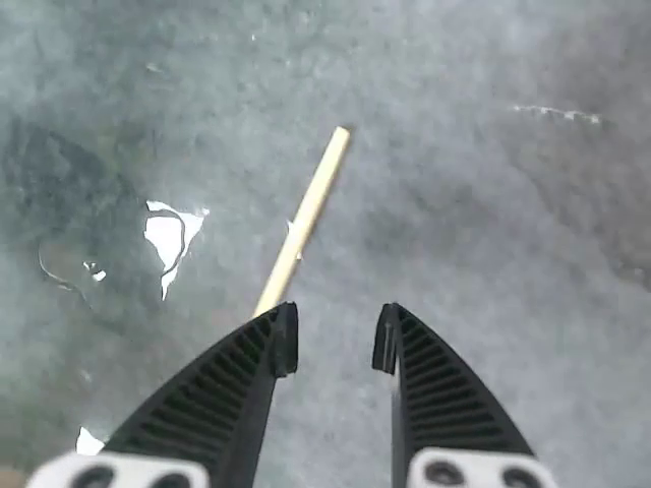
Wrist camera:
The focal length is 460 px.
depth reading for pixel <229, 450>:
7.9 cm
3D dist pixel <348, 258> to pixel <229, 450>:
8.6 cm
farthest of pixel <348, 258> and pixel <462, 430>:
pixel <348, 258>
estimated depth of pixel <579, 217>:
15.0 cm
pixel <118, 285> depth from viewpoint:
16.2 cm
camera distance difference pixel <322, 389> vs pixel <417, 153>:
2.2 cm
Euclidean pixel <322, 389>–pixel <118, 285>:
8.2 cm
